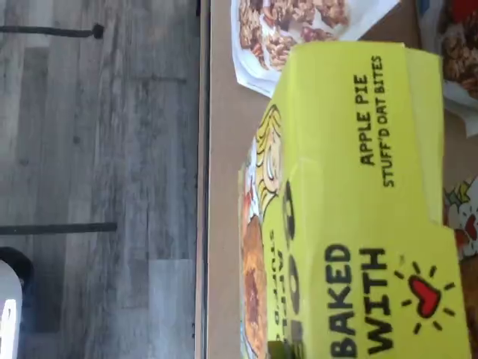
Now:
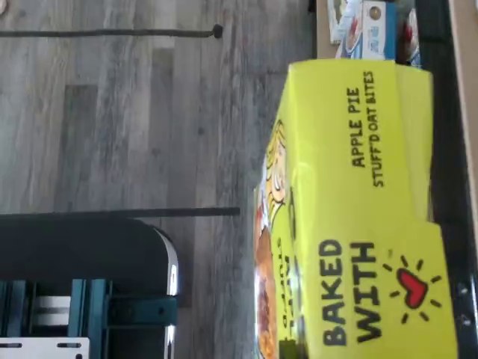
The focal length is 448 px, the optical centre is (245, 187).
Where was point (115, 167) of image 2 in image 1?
out of view
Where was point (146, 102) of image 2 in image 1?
[15, 106]
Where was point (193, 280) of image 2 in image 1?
[62, 302]
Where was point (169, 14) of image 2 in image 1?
[45, 10]
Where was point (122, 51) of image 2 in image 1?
out of view
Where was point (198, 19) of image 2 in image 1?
[77, 16]
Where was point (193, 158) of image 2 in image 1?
[67, 169]
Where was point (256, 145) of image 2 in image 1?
[137, 155]
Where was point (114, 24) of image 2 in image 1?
out of view
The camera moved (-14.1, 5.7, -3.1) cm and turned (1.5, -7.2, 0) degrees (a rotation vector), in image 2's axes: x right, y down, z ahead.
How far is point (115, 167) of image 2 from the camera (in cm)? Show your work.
Match in image 1: out of view, so can't triangulate
Depth by eye ≈ 105.8 cm
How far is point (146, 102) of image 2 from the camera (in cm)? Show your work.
Match in image 1: (15, 106)
Lens distortion: small
Corrected for the turn = (15, 106) rotated by (-1.5, 7.2, 0) degrees = (83, 122)
Shift in x = 83 - 146 = -63 px
Pixels from centre = 83 - 245 = -162 px
Depth = (focal length * move right - pixels from centre * move ahead) / shift = (448 * (-14.1) - (-162) * (-3.1)) / (-63) = (-6316.8 - 502.2) / (-63) = -6819 / (-63) = 108.2 cm
